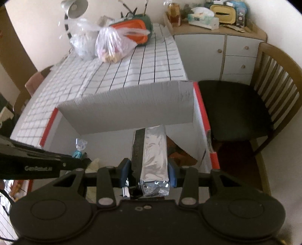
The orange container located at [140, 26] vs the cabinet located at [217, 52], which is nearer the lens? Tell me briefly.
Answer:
The orange container, it seems.
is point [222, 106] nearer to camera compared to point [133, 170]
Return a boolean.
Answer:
false
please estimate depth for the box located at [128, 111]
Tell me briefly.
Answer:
Maybe 26.0 cm.
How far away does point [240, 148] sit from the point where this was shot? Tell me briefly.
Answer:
The depth is 88.1 cm.
